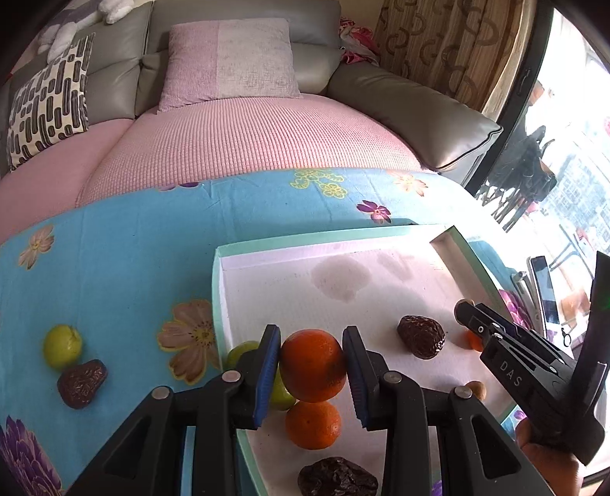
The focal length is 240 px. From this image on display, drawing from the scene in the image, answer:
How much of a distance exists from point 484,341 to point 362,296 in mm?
118

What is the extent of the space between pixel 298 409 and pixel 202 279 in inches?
5.51

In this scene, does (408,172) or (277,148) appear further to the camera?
(408,172)

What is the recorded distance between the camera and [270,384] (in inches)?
3.33

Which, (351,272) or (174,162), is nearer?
(351,272)

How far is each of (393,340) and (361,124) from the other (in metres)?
0.506

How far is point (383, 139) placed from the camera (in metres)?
0.492

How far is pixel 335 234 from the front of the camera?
22.7cm

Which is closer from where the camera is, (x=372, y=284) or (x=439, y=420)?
(x=439, y=420)

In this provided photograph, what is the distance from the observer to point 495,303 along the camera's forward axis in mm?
215

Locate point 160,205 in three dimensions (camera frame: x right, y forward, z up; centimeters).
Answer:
(-17.6, 25.0, 5.5)

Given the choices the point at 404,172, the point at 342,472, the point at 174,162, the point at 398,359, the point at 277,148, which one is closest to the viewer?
the point at 342,472

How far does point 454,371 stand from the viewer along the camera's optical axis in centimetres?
17.2

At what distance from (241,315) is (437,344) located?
0.162 metres

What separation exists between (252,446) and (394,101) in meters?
0.783

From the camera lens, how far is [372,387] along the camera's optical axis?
6.9 centimetres

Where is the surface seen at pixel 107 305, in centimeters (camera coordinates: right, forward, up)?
(-18.5, 16.2, -4.8)

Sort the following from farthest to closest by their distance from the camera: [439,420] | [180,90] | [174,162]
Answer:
[180,90], [174,162], [439,420]

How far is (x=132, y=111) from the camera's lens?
57.2cm

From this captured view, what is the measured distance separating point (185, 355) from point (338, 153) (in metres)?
0.400

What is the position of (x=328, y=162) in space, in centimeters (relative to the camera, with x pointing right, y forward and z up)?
(4.1, 40.1, 15.1)

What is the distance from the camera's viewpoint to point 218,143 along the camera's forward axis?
1.190ft

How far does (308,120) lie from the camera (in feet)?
1.536
